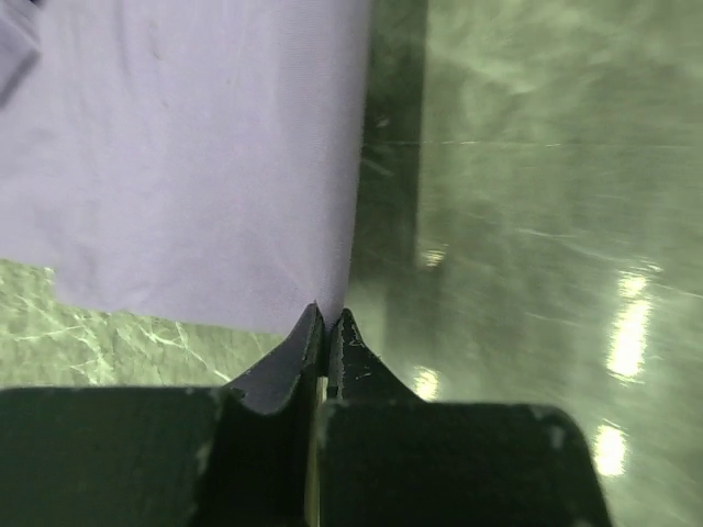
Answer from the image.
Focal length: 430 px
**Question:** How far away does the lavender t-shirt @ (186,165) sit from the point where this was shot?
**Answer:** Looks like 220 mm.

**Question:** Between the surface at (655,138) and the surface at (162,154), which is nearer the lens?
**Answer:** That's the surface at (655,138).

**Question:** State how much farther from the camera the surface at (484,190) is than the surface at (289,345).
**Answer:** Approximately 69 mm.

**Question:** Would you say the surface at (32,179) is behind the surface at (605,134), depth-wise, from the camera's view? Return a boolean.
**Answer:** True

